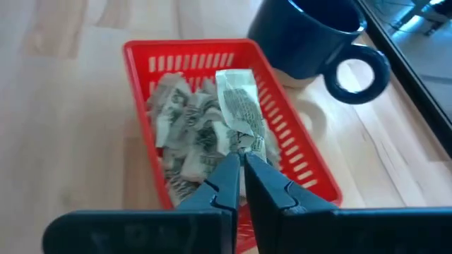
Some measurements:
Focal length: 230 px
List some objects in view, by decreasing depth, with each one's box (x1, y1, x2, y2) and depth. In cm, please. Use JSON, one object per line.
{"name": "dark blue mug", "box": [248, 0, 390, 104], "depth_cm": 21.9}
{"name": "red plastic basket", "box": [124, 39, 342, 253], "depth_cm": 17.6}

